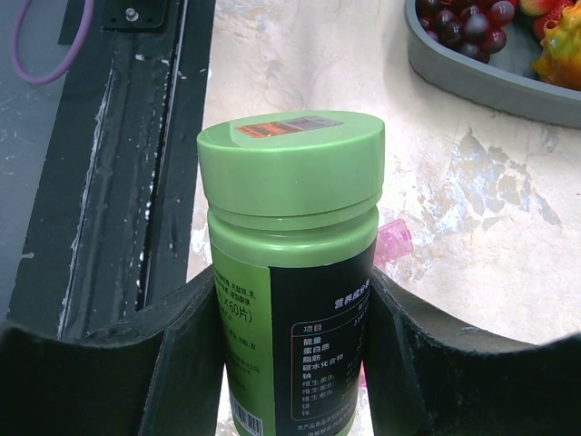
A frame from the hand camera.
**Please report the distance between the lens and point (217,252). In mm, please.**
95

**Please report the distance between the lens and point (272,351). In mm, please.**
98

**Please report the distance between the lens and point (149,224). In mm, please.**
332

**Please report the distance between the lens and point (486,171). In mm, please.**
338

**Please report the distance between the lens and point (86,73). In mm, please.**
376

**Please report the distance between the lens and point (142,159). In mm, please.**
349

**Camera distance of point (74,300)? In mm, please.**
309

